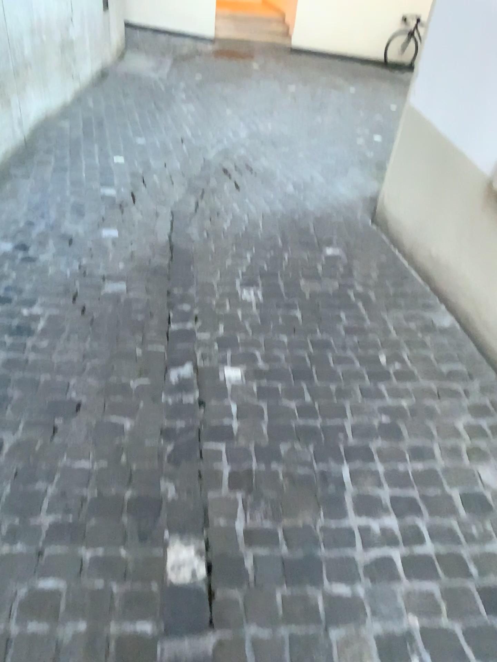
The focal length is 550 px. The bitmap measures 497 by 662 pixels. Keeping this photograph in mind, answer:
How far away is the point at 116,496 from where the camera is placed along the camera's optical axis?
161 centimetres

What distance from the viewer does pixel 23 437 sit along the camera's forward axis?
1780mm

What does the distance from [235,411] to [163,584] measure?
0.72 m

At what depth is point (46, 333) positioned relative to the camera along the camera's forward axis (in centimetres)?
229

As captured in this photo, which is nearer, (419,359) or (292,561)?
(292,561)

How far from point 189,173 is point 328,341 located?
2.56 metres

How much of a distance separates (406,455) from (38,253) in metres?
2.12

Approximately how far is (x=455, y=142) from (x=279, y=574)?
205 cm

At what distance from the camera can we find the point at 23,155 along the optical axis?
420 centimetres

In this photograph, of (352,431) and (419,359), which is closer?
(352,431)

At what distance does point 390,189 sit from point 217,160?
2.01 m

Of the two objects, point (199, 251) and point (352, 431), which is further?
point (199, 251)

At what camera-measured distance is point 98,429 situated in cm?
185

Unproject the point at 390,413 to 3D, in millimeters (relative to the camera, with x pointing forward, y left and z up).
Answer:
(2033, -528, -331)

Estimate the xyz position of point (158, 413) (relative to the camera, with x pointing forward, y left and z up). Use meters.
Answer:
(1.95, 0.32, -0.32)

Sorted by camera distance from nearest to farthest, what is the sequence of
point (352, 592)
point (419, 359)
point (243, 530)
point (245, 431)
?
point (352, 592), point (243, 530), point (245, 431), point (419, 359)

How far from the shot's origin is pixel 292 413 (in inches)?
79.0

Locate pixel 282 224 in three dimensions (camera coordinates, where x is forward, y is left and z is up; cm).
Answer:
(363, -23, 65)

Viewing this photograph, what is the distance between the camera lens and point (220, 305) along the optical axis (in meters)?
2.64

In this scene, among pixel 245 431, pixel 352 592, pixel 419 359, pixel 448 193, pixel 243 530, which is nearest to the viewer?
pixel 352 592

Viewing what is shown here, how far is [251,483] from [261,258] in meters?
1.67

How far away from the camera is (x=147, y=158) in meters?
4.68

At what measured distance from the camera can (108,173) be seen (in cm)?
421
